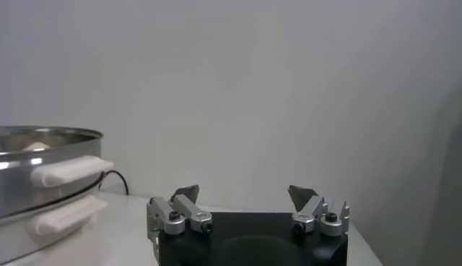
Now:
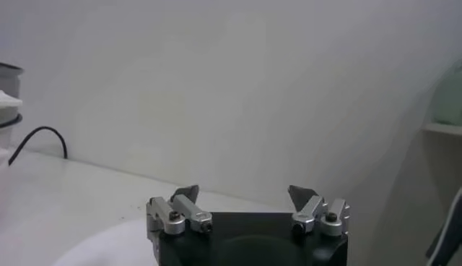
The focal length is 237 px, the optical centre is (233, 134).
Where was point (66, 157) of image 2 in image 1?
[127, 193]
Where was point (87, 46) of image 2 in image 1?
[135, 97]
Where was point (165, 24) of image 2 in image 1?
[197, 67]
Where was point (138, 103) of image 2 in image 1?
[182, 139]
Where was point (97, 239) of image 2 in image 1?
hidden
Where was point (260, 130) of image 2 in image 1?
[295, 148]
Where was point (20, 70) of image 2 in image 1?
[101, 135]
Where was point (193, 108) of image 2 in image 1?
[231, 137]
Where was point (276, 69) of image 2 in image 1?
[302, 90]
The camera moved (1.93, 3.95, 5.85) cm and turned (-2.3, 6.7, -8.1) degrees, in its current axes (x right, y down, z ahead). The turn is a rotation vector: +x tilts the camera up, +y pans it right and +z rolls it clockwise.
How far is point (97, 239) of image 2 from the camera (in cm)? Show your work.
Same point in image 1: hidden, so can't triangulate
Depth ≈ 31.7 cm
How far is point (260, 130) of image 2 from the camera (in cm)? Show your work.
Same point in image 1: (295, 148)
Lens distortion: small
Without the rotation = (295, 148) rotated by (2.3, -6.7, 8.1) degrees = (264, 145)
Disparity in y = 145 − 130 = 15 px
Pixels from centre = 145 − 134 = 11 px
Depth = (focal length × move down − pixels from centre × move ahead) / disparity = (237 × 3.95 − 11 × 5.85) / 15 = (936.15 − 64.35) / 15 = 871.8 / 15 = 58.1 cm
